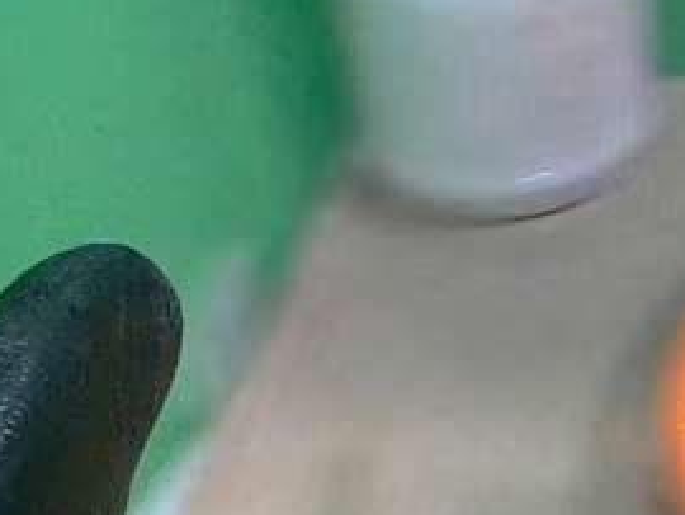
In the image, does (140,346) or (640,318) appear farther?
(640,318)

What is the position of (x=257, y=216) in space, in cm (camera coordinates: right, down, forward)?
(-2.6, -1.2, 32.1)

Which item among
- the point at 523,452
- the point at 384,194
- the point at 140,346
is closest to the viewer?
the point at 140,346

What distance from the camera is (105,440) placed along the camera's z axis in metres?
0.084

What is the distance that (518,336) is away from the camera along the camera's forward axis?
30.5cm

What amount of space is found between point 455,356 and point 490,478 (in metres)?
0.047

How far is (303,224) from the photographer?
35.0cm

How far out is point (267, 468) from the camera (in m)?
0.279

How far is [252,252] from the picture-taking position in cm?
31.7

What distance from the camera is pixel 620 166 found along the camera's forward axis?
1.135ft

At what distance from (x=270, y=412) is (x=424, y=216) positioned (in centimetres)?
9.9

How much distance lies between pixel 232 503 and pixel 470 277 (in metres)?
0.108

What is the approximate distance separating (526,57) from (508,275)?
2.73 inches

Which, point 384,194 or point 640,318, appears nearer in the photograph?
point 640,318

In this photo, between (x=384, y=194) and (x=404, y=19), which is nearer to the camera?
(x=404, y=19)

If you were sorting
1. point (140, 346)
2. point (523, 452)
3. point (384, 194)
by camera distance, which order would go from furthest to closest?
1. point (384, 194)
2. point (523, 452)
3. point (140, 346)

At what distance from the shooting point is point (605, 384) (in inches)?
11.18

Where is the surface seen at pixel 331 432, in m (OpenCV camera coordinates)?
(-0.003, 0.048, 0.285)

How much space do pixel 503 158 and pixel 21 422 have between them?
269 mm

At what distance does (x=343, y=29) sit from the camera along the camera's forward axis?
33.6 centimetres

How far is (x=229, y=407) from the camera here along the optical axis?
11.65 inches

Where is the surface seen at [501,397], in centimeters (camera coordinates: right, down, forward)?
(4.4, 3.9, 28.6)

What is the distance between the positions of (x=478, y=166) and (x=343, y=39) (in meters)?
0.062
